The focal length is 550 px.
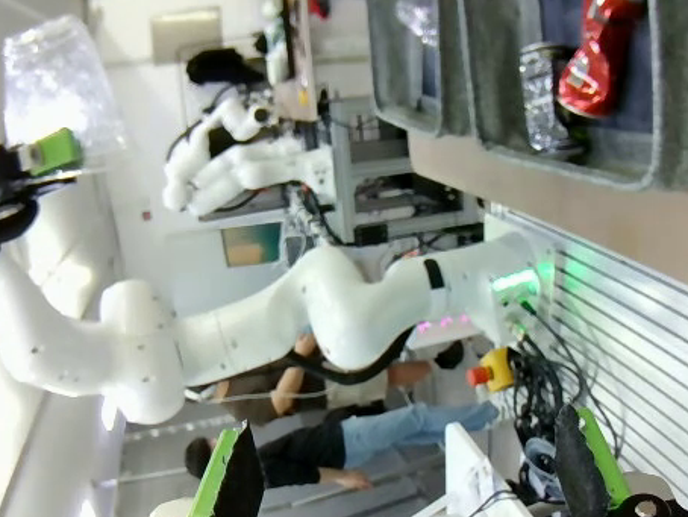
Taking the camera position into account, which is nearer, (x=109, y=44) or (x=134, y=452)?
(x=134, y=452)

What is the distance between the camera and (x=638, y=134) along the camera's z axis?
0.437 meters

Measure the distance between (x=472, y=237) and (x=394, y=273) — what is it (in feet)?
6.767

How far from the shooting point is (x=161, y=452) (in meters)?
4.049

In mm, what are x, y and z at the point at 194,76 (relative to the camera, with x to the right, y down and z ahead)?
(-1406, -1695, 4882)

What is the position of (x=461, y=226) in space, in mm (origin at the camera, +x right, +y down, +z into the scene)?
(596, -165, 2786)

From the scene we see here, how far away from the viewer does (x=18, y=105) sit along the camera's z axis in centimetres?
33.4

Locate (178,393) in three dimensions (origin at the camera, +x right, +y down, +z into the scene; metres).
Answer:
(-0.248, 0.196, 0.782)

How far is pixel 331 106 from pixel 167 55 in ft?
12.260

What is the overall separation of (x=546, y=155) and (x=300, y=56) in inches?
71.56

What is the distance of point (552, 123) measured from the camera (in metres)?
0.498

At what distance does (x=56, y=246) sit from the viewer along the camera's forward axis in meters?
3.656

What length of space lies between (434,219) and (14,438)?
2449 millimetres

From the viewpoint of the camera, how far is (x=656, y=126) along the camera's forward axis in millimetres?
330

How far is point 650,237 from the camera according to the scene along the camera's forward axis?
453 millimetres

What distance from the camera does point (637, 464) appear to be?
0.704 meters

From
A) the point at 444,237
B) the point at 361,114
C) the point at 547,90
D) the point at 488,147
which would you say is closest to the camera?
the point at 547,90

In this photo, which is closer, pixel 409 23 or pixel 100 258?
pixel 409 23

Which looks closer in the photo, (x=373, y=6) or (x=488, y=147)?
(x=488, y=147)

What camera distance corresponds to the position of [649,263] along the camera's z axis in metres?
0.460

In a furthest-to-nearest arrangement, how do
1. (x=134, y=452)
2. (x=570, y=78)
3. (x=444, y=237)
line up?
1. (x=134, y=452)
2. (x=444, y=237)
3. (x=570, y=78)

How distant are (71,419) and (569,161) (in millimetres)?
3662

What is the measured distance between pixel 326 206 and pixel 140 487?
253.7 cm
